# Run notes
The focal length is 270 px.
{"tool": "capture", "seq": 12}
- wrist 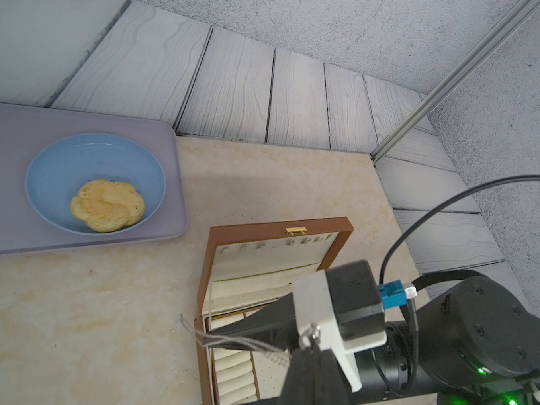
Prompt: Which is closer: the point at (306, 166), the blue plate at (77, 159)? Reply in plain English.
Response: It's the blue plate at (77, 159).

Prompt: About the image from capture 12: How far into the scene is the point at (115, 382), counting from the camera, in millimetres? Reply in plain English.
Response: 420 millimeters, roughly.

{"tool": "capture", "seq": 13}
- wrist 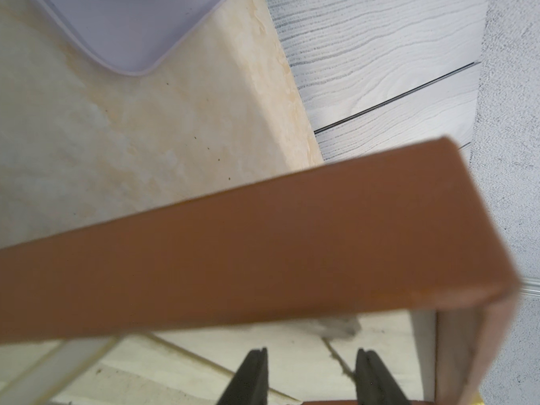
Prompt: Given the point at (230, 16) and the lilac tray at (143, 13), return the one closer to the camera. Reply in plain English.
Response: The lilac tray at (143, 13).

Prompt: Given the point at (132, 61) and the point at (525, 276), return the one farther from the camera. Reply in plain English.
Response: The point at (525, 276) is further away.

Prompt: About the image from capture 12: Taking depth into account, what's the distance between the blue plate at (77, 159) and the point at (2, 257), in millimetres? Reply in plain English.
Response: It comes to 176 millimeters.

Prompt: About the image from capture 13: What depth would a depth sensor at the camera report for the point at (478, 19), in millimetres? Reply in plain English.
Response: That's 288 millimeters.

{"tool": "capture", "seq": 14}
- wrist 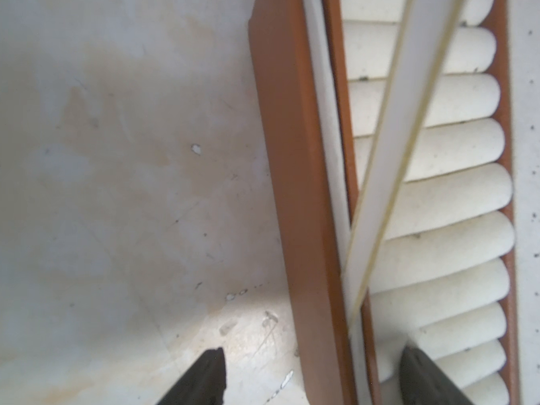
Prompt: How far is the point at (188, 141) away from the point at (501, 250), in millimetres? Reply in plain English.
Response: Looks like 121 millimeters.

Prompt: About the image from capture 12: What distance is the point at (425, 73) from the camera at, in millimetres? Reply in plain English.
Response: 690 millimeters from the camera.

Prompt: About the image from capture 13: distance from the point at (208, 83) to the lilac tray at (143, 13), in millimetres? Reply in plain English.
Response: Straight line: 70 millimeters.

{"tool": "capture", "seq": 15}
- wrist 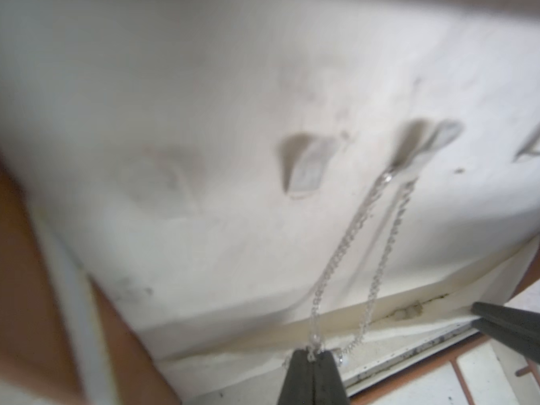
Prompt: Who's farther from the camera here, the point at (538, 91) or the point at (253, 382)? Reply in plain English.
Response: Looks like the point at (253, 382).

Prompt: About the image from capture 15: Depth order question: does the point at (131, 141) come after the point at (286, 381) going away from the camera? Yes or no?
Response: No.

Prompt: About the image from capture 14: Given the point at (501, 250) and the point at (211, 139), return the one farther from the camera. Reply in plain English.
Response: That's the point at (211, 139).

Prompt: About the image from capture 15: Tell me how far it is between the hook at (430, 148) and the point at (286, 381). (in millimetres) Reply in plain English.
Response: It comes to 70 millimeters.

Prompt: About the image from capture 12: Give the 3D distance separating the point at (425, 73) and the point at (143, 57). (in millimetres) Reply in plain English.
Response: Roughly 680 millimeters.

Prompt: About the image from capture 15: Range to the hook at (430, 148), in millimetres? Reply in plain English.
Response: Approximately 61 millimeters.

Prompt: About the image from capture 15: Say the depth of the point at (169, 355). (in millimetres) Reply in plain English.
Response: The depth is 92 millimeters.

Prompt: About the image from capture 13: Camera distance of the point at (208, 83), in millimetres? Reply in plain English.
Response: Roughly 267 millimeters from the viewpoint.

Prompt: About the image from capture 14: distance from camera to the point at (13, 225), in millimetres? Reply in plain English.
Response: The camera is 106 millimeters from the point at (13, 225).

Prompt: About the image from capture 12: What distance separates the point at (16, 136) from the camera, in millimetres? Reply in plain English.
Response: The depth is 516 millimeters.

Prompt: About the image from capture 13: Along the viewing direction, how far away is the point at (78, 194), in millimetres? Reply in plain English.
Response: Roughly 187 millimeters.

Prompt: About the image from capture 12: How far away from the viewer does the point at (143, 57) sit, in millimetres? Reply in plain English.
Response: 528 millimeters or so.

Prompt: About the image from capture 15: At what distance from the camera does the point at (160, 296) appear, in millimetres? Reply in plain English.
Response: Estimated at 69 millimeters.

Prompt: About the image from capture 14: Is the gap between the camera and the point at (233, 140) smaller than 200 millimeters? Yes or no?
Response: Yes.

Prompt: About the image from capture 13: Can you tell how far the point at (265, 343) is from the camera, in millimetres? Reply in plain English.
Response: Around 118 millimeters.

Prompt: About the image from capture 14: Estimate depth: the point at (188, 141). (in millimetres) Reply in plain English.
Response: 115 millimeters.

